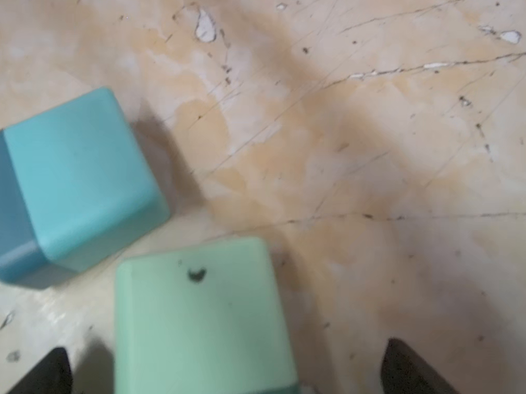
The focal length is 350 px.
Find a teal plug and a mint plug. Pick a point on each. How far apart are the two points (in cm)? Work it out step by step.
Teal plug: pixel (67, 188), depth ~ 9.2 cm
Mint plug: pixel (203, 339), depth ~ 7.9 cm
Difference in the image plane ~ 4.8 cm
Depth difference = 9.2 - 7.9 = 1.3 cm
Total distance = sqrt(difference in the image plane**2 + depth difference**2) = sqrt(4.8**2 + 1.3**2) = 5.0 cm
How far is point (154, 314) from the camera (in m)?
0.08
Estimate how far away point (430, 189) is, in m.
0.12
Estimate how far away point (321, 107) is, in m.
0.13
